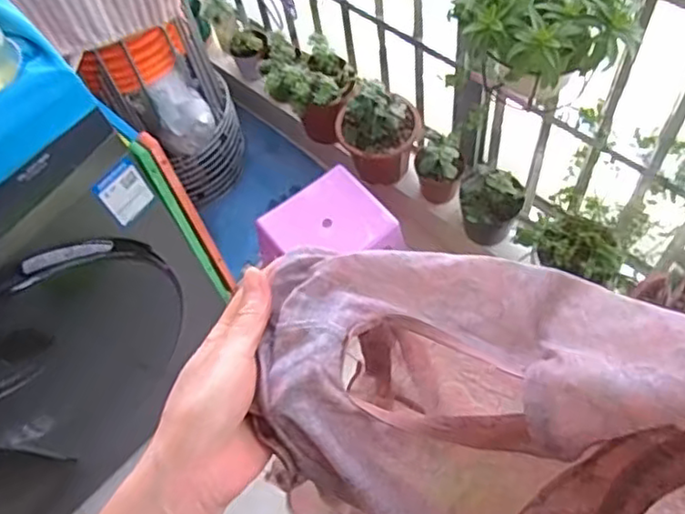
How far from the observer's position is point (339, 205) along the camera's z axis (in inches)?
54.58

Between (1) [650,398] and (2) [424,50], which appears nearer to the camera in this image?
(1) [650,398]

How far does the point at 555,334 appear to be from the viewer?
409 mm

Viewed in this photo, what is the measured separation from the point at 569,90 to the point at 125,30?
2.646 ft

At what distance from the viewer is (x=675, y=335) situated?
0.346 metres

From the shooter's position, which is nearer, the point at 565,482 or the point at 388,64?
the point at 565,482

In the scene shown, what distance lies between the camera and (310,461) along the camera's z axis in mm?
381

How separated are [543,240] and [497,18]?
561 mm

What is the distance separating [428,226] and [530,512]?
1140 mm

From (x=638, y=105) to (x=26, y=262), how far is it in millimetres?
953

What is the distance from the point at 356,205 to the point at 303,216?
0.378 ft

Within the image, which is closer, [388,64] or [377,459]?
[377,459]

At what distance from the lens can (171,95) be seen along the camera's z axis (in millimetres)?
1344

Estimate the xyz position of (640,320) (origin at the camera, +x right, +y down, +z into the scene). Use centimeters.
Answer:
(17.4, 3.7, 36.7)

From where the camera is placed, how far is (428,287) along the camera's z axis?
422mm

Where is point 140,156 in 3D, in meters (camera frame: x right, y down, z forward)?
(-0.293, -0.147, 0.961)

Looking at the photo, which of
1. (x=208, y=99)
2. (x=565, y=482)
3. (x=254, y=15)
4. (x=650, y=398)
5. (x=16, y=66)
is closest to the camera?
(x=650, y=398)

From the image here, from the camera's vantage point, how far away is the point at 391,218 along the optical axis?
1369 millimetres

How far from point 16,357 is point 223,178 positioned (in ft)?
2.230

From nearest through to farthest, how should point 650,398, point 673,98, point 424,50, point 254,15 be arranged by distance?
point 650,398 < point 673,98 < point 424,50 < point 254,15

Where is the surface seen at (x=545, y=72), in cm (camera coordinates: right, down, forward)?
(25.5, -23.2, 79.0)

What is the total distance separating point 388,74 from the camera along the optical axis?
1.425 m

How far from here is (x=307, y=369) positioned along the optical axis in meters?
0.363
